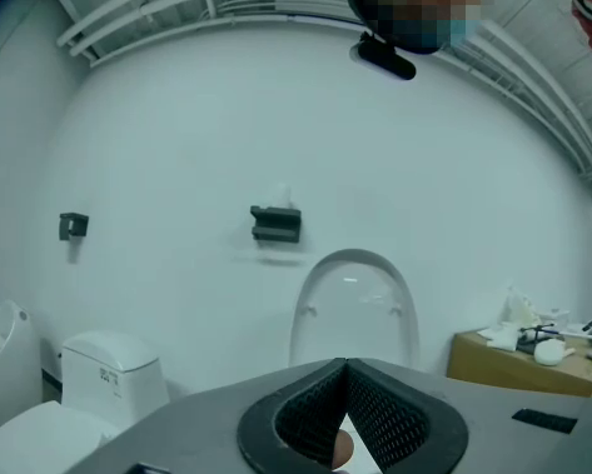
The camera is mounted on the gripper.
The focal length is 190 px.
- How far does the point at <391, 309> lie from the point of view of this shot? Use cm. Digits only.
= 45.3
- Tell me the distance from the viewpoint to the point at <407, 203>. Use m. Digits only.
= 0.695
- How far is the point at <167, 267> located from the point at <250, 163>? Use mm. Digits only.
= 510
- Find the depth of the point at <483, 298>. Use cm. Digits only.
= 59.7
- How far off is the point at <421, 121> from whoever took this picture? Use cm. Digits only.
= 77.6
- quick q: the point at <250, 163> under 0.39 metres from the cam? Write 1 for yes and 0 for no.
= 0
